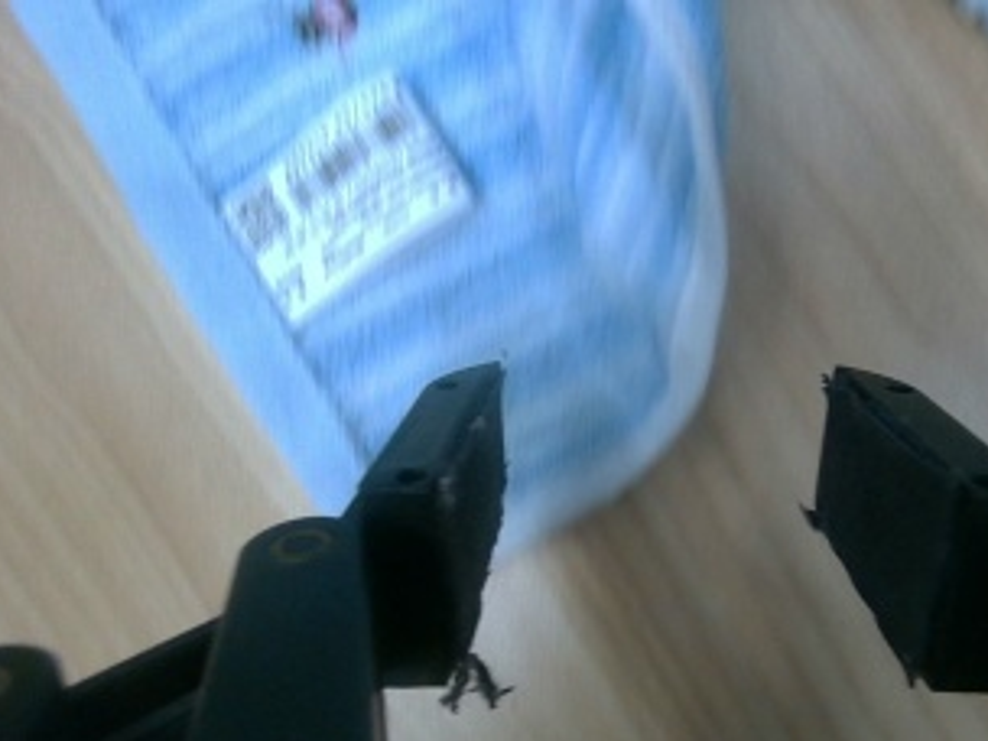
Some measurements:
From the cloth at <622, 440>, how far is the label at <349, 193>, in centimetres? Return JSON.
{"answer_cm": 7}
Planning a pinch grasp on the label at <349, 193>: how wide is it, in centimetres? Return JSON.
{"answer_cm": 3}
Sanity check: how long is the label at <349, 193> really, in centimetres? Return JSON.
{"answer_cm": 4}
